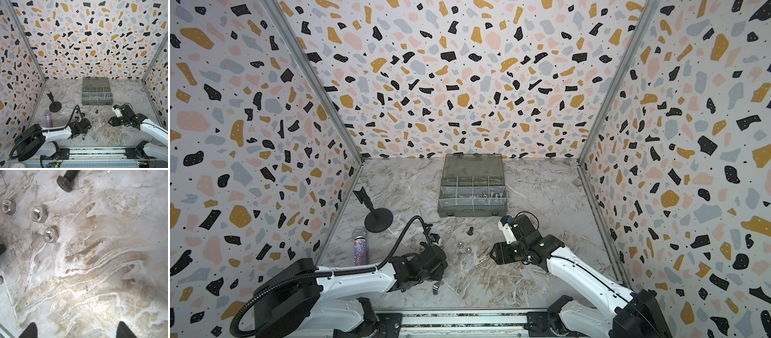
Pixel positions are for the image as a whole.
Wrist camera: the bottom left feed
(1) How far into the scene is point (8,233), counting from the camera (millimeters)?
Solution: 243 mm
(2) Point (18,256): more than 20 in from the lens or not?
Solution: no
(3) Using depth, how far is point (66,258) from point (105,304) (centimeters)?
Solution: 8.4 cm
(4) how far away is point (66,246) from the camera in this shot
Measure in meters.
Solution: 0.196 m
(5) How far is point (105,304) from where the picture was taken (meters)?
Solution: 0.174 m
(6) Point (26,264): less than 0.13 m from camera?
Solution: no
